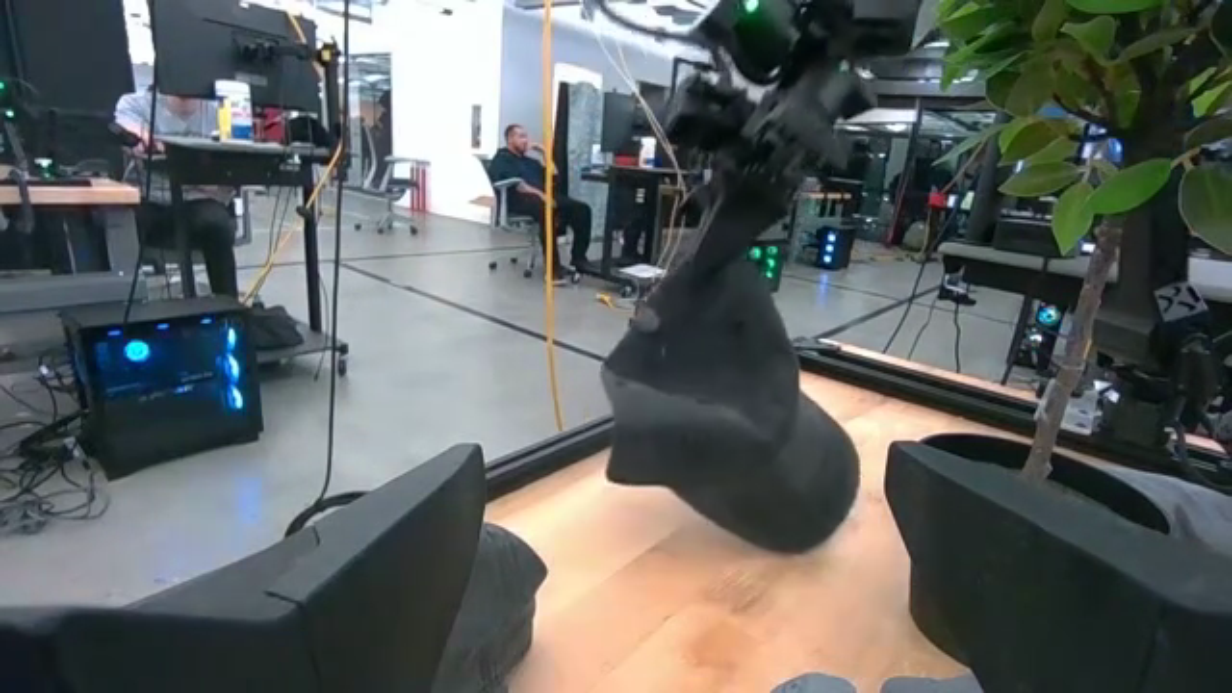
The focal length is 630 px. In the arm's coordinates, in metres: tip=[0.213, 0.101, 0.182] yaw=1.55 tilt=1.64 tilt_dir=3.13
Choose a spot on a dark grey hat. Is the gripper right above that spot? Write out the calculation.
Dark grey hat: pixel (728, 416)
Where the gripper would land: below the image
Gap right in the image ≈ 0.068 m
Gap up in the image ≈ 0.269 m
Image right, in the arm's axes = (cos(yaw), sin(yaw)) = (cos(1.55), sin(1.55)) = (0.021, 1.000)
Image up, in the arm's axes = (-sin(yaw), cos(yaw)) = (-1.000, 0.021)
Move = gap right * image right + gap up * image up = 0.068 * (0.021, 1.000) + 0.269 * (-1.000, 0.021) = (-0.268, 0.074) m
Goal = tip + move = (0.213, 0.101) + (-0.268, 0.074) = (-0.055, 0.175) m
Length of the move = sqrt((-0.268)^2 + 0.074^2) = 0.278 m
Lined up (within 0.02 m)? 0.278 >= 0.02, so no
